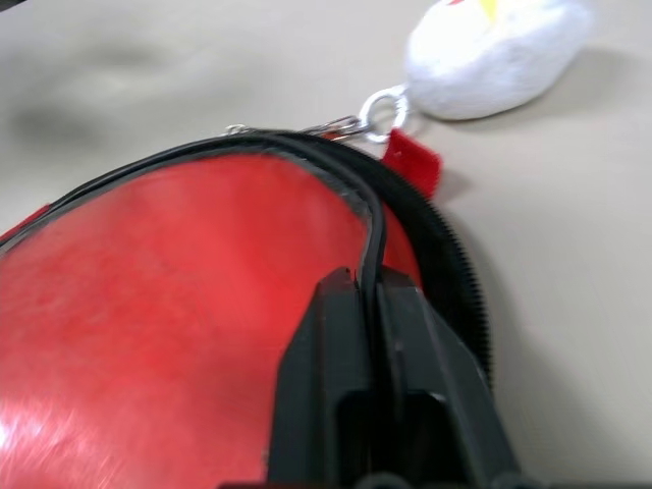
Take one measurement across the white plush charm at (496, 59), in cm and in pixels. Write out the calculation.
True span ~ 6.2 cm
Edge pixels: (406, 59), (572, 59)
Span in pixels = 572 - 406 = 166 px
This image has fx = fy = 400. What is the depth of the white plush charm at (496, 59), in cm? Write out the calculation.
Depth = focal length * true span / span in pixels = 400 * 6.2 / 166 = 14.9 cm
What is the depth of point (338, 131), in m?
0.19
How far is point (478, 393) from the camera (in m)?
0.06
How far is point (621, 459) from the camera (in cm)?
9.0
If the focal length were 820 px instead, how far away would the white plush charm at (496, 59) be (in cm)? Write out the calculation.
Depth = focal length * true span / span in pixels = 820 * 6.2 / 166 = 30.6 cm
